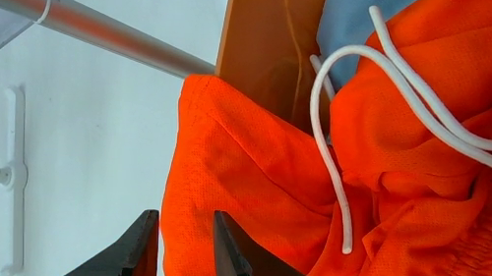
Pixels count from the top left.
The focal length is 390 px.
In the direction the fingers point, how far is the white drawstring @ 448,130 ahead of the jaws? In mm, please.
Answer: 62 mm.
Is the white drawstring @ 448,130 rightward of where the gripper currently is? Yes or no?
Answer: Yes.
